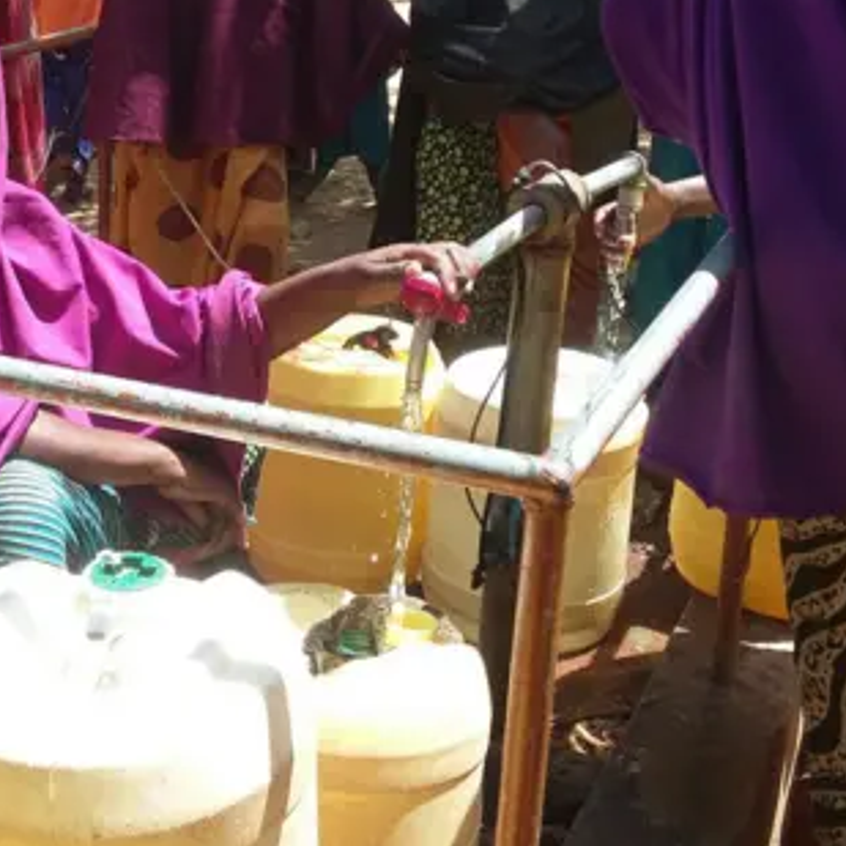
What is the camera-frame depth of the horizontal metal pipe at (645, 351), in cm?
139.1
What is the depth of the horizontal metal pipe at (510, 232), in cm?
214.1
